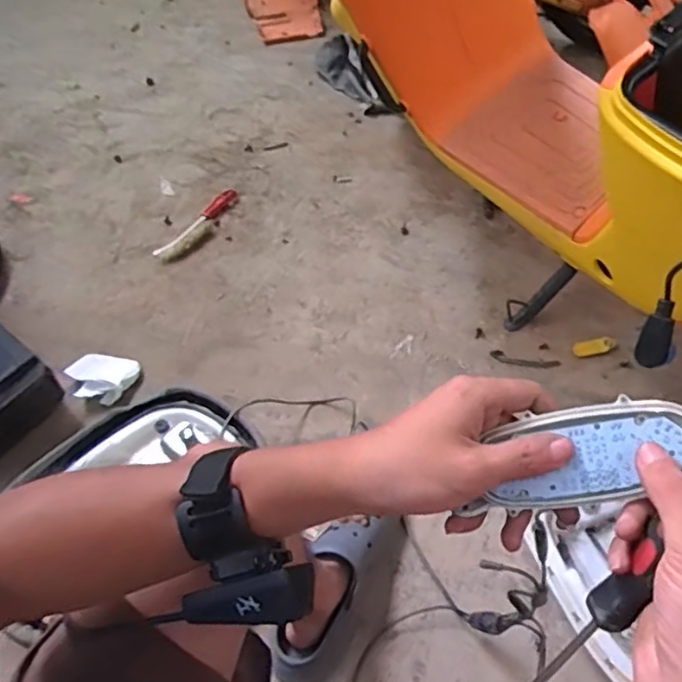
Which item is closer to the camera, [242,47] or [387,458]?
[387,458]

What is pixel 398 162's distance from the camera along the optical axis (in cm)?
137.6

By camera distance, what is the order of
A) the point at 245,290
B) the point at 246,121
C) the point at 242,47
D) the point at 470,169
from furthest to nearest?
1. the point at 242,47
2. the point at 246,121
3. the point at 245,290
4. the point at 470,169

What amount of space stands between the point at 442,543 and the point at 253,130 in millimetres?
1036

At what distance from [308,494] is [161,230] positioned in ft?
3.416

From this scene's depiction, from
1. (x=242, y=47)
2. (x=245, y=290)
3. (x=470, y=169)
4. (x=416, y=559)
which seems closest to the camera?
(x=416, y=559)

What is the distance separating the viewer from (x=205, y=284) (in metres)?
1.186

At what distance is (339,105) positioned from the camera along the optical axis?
1.515 meters

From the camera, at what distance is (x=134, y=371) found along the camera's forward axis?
3.500 feet

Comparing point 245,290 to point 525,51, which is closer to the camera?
point 525,51

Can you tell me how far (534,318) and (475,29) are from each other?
49.7 centimetres

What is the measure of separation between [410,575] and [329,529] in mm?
130

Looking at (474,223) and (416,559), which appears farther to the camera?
(474,223)

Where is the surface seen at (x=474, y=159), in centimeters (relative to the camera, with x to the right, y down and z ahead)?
(22.4, -29.9, 100.8)

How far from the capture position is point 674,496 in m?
0.291

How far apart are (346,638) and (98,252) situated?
828 mm

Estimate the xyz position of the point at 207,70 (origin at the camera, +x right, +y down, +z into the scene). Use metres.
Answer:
(-0.321, -0.674, 1.614)

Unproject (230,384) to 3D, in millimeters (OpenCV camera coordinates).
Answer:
(-175, 71, 1066)

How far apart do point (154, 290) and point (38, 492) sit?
863 millimetres

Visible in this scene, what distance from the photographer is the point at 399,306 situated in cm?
113.5

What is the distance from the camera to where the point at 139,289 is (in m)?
1.192

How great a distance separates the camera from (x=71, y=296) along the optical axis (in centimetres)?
116.8

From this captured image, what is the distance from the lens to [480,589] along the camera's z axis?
0.817 meters
